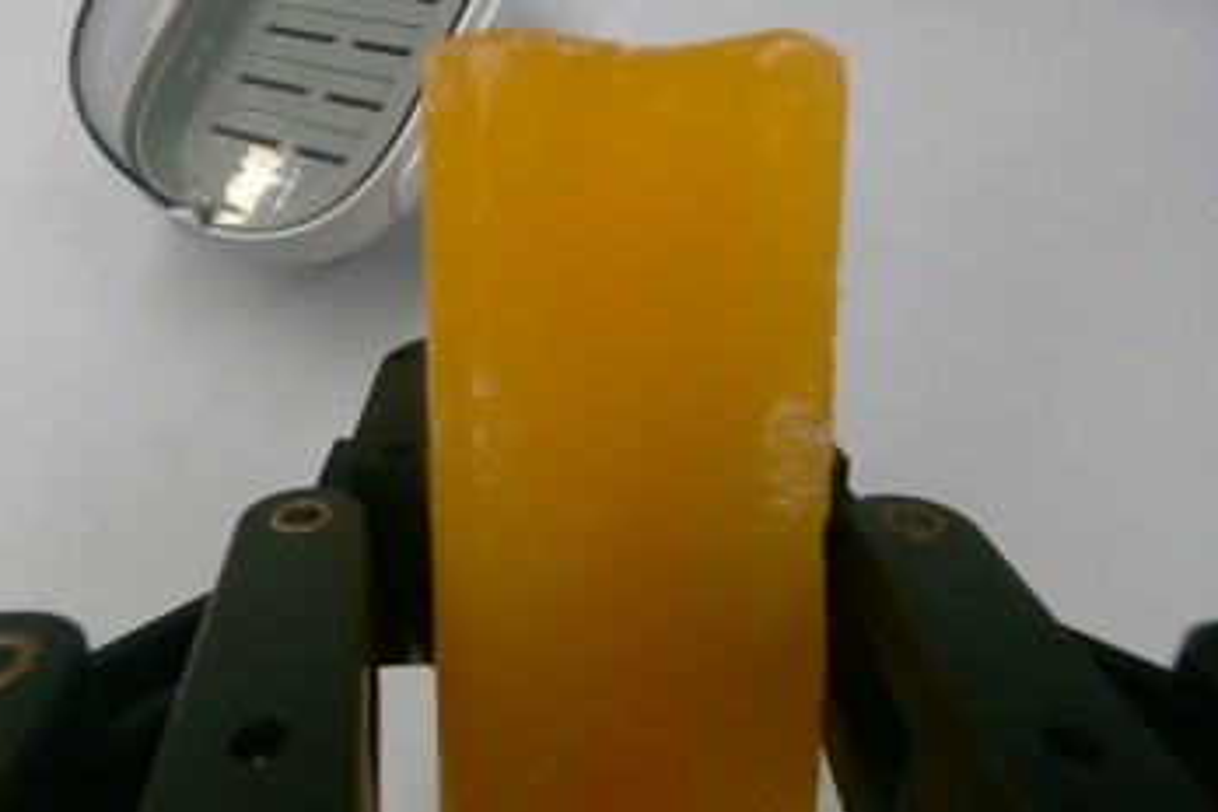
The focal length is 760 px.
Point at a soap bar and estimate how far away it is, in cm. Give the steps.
Position in the image: (635, 166)
Edges: (432, 435), (831, 435)
Apparent size = 831 - 432 = 399 px
True size ≈ 3.8 cm
Distance from the camera = focal length * true size / apparent size = 760 * 3.8 / 399 = 7.2 cm
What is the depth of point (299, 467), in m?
0.22
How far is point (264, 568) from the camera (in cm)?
7.0
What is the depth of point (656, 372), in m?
0.07
